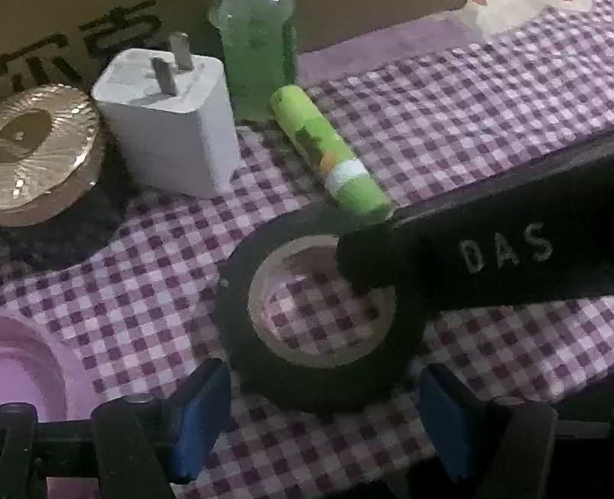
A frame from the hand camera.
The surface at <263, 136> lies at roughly 23.0 cm from the camera.
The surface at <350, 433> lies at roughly 16.7 cm from the camera.
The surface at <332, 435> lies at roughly 16.7 cm from the camera.
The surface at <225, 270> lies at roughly 18.3 cm from the camera.
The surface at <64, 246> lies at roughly 19.6 cm from the camera.
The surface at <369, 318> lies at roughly 18.7 cm from the camera.
